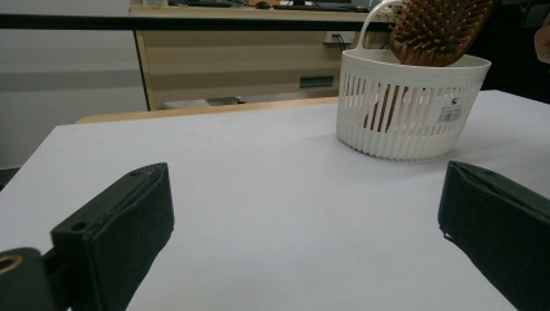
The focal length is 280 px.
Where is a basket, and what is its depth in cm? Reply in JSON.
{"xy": [409, 103], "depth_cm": 27.1}
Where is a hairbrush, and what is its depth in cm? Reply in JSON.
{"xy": [440, 29], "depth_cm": 29.4}
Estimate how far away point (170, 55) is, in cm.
127.4
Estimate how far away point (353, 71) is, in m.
0.29
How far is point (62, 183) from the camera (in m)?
0.25
